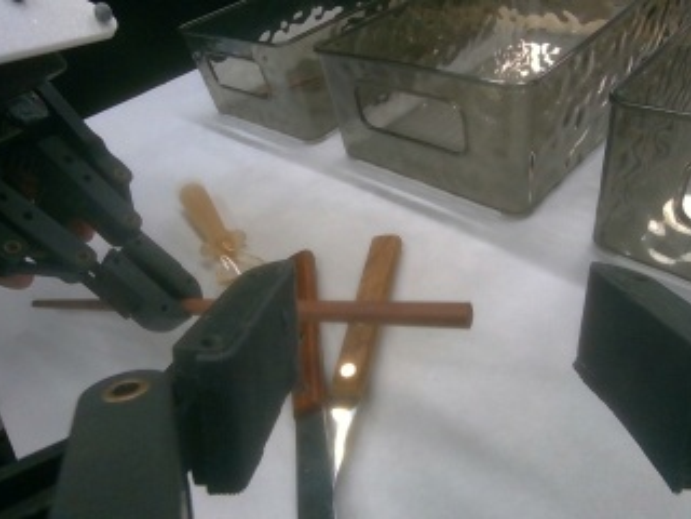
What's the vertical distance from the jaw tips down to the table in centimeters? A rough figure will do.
The tips are 9 centimeters up.

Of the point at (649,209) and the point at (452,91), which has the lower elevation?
It's the point at (649,209).

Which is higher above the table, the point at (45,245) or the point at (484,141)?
The point at (45,245) is higher.

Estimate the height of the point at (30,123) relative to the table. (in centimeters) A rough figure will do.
It's 11 centimeters up.

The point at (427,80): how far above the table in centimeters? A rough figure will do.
Its height is 7 centimeters.

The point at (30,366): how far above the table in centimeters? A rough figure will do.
Its height is 0 centimeters.

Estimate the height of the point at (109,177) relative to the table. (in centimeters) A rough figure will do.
It's 8 centimeters up.

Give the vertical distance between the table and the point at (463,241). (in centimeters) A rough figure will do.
Its height is 0 centimeters.

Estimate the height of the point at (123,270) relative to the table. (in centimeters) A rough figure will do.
It's 5 centimeters up.

